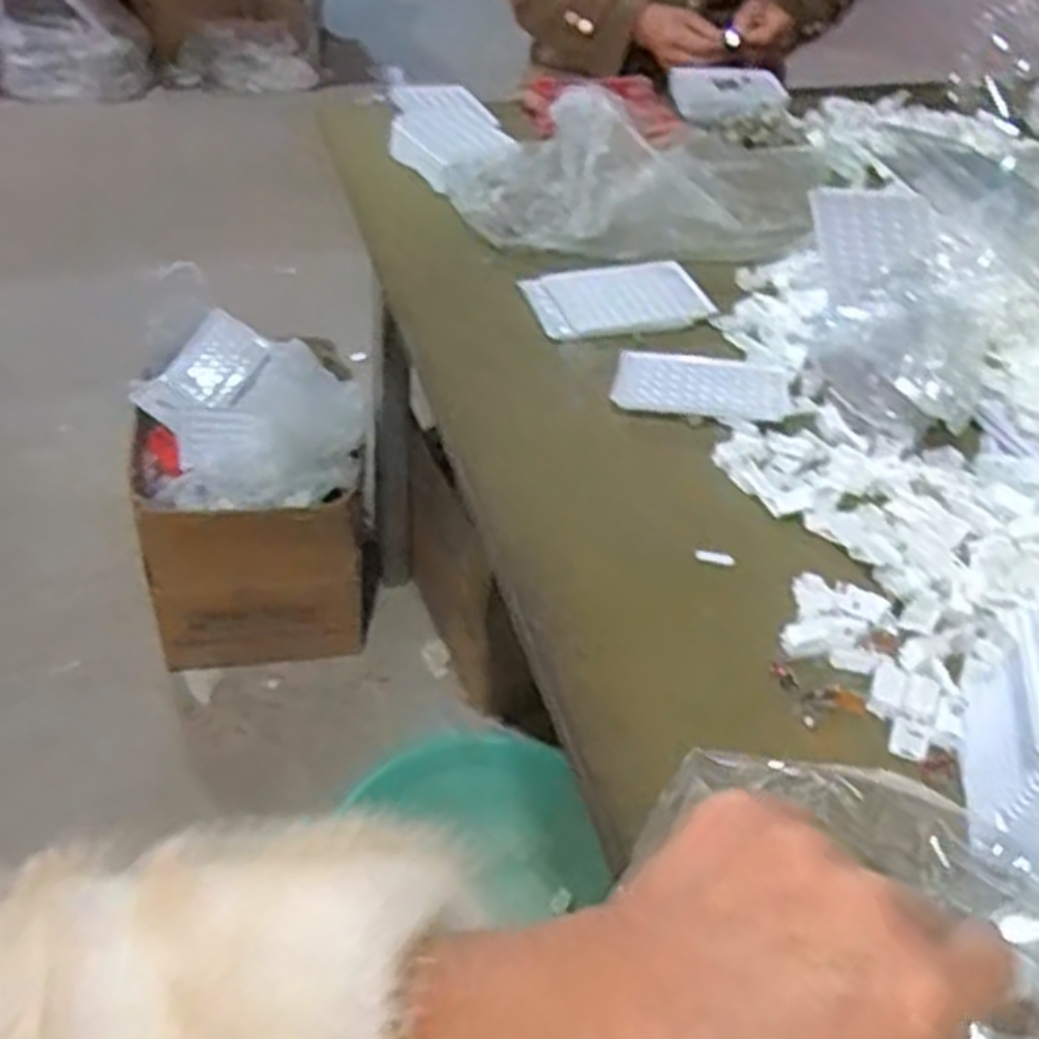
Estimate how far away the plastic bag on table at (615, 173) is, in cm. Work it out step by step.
Opposite edges: (450, 170), (810, 216)
Real span ≈ 34.7 cm
Span in pixels = sqrt((810 - 450)^2 + (216 - 170)^2) = 363 px
Focal length ≈ 1070 px
Distance = focal length * real span / span in pixels = 1070 * 34.7 / 363 = 102.3 cm
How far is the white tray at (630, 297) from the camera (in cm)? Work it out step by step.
Opposite edges: (530, 309), (704, 292)
Real span ≈ 15.1 cm
Span in pixels = sqrt((704 - 530)^2 + (309 - 292)^2) = 175 px
Distance = focal length * real span / span in pixels = 1070 * 15.1 / 175 = 92.3 cm
